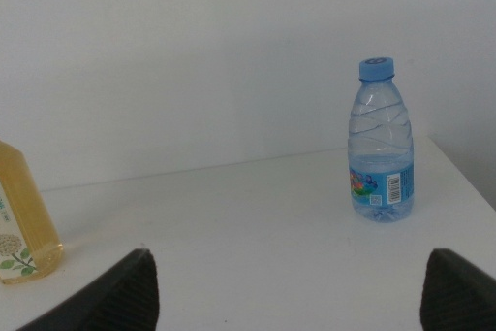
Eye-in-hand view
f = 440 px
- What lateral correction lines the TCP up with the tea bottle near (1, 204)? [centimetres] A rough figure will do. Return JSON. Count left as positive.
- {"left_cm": 26}
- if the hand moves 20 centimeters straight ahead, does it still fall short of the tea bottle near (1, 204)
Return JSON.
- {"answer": true}
